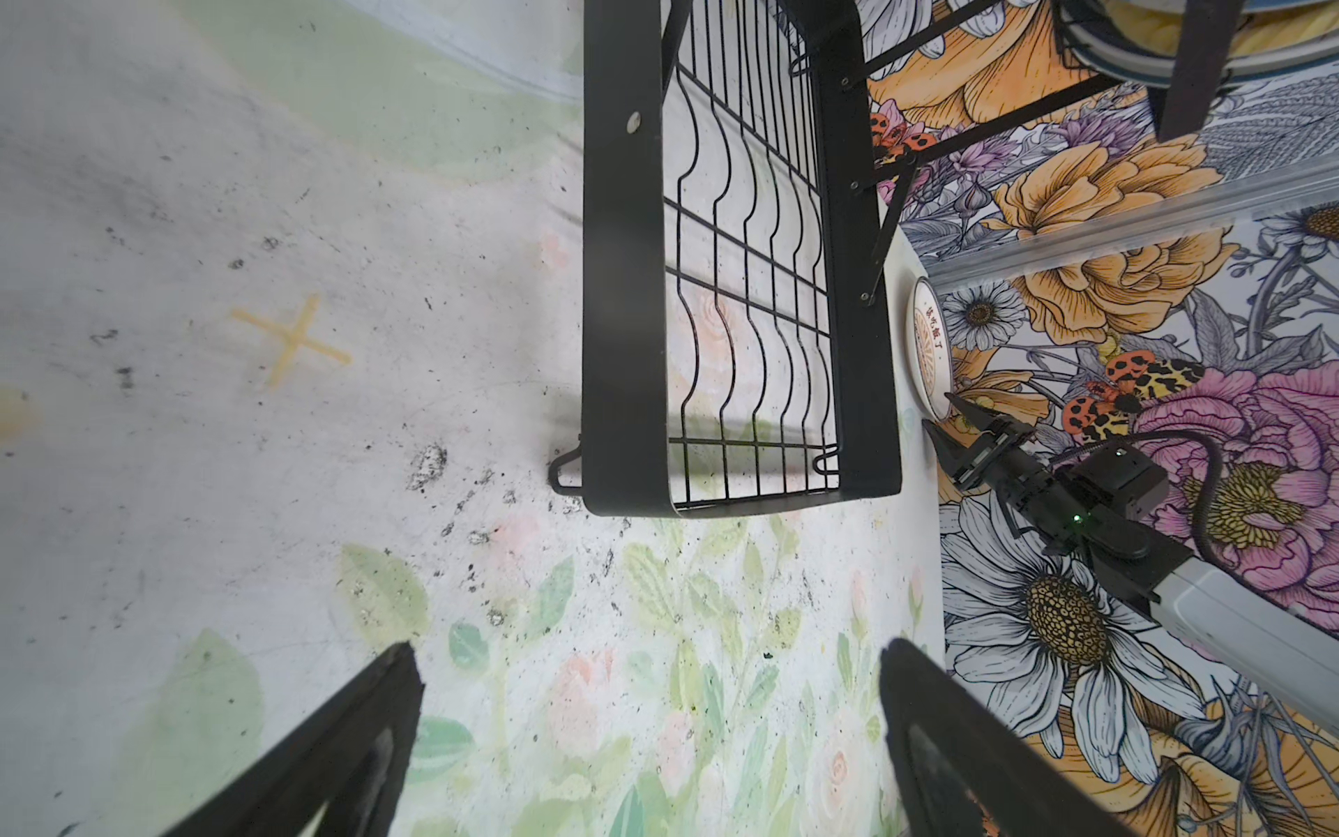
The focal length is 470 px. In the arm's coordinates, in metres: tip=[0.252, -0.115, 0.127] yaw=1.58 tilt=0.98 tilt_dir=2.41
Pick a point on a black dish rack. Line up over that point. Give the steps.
Black dish rack: pixel (736, 347)
Going straight down, the gripper lands at: (422, 597)
Error right in the picture ≈ 0.186 m
Error up in the picture ≈ 0.128 m
Picture right, in the arm's axes = (cos(yaw), sin(yaw)) = (cos(1.58), sin(1.58)) = (-0.009, 1.000)
Picture up, in the arm's axes = (-sin(yaw), cos(yaw)) = (-1.000, -0.009)
Move = error right × picture right + error up × picture up = 0.186 × (-0.009, 1.000) + 0.128 × (-1.000, -0.009) = (-0.130, 0.185) m
Target = tip + move = (0.252, -0.115) + (-0.130, 0.185) = (0.122, 0.070) m
Length of the move = √((-0.130)² + 0.185²) = 0.226 m
Already lined up (within 0.02 m)? 0.226 ≥ 0.02, so no
